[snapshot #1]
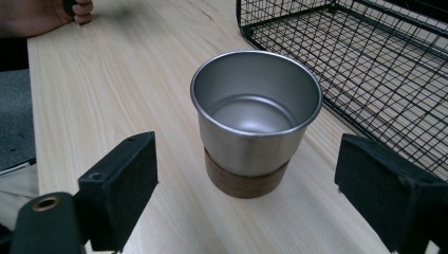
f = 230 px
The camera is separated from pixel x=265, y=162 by 14.1 cm.
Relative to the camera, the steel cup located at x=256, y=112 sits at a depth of 19.2 cm.
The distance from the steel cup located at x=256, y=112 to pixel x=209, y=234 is 10.0 cm.
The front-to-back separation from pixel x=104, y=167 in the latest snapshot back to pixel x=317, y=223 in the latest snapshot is 10.1 cm.
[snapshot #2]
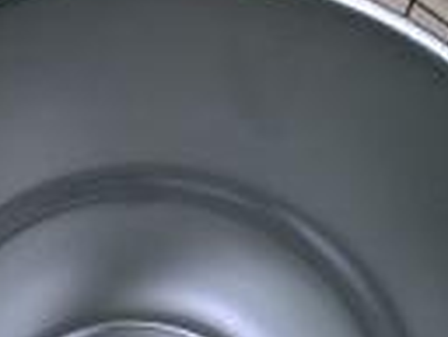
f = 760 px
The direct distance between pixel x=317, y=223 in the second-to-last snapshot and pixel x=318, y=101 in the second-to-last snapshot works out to 9.4 cm.
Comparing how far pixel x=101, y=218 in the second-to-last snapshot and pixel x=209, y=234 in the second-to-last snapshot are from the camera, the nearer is pixel x=101, y=218 in the second-to-last snapshot.
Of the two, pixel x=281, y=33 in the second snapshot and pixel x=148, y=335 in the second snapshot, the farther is pixel x=148, y=335 in the second snapshot.
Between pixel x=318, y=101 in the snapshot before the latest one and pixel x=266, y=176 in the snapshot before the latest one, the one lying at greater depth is pixel x=266, y=176 in the snapshot before the latest one.
